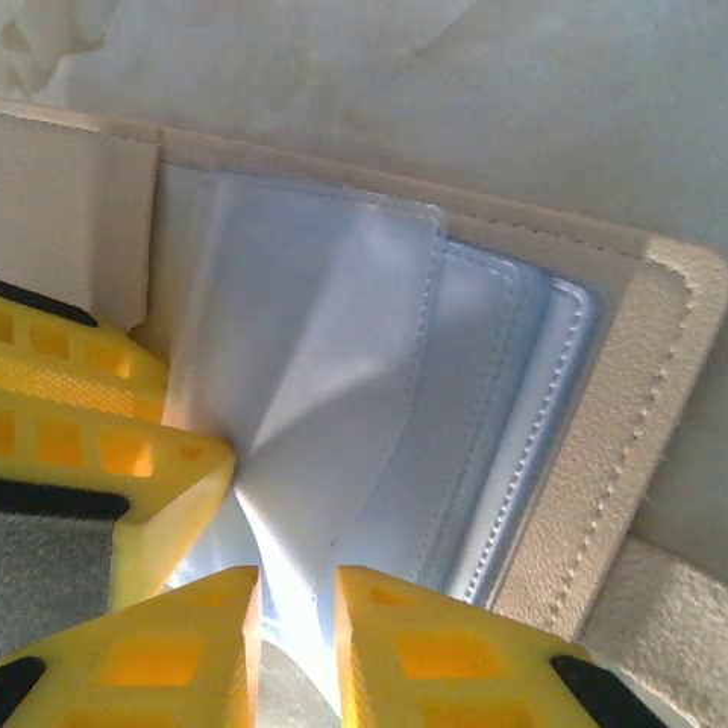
Your fingertips get to the stitched tan cover near (663, 288) if you move the hand 48 mm to the right, 48 mm up and 6 mm forward.
